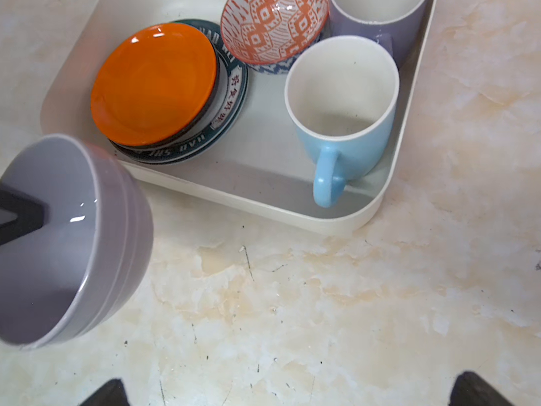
**Question:** If I poke the glossy round orange plate at pixel (153, 88) on its left side, will it slide toward the centre of the photo?
**Answer:** yes

**Question:** Suppose two copies of the glossy round orange plate at pixel (153, 88) slid sideways at the same speed in opposite directions. Which way, right or left, is the one that exits the photo first going?
**Answer:** left

